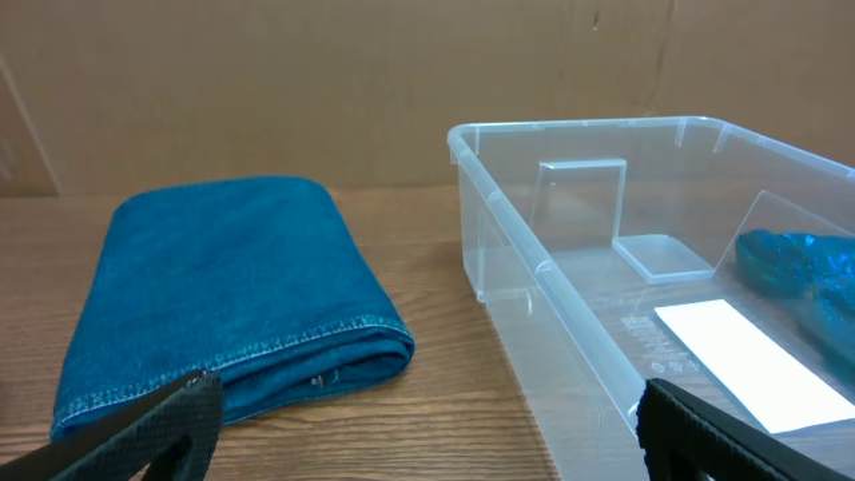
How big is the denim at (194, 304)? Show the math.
True size ≈ 21.0 cm
Edge pixels: (81, 316), (380, 286)
Apparent size = sqrt((380 - 81)^2 + (316 - 286)^2) = 301 px
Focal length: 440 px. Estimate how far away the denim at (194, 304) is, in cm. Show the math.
Distance = focal length * true size / apparent size = 440 * 21.0 / 301 = 30.7 cm
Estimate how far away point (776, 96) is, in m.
0.61
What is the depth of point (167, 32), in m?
0.50
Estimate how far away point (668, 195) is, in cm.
46.6
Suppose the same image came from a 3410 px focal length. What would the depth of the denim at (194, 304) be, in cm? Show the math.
Distance = focal length * true size / apparent size = 3410 * 21.0 / 301 = 237.9 cm
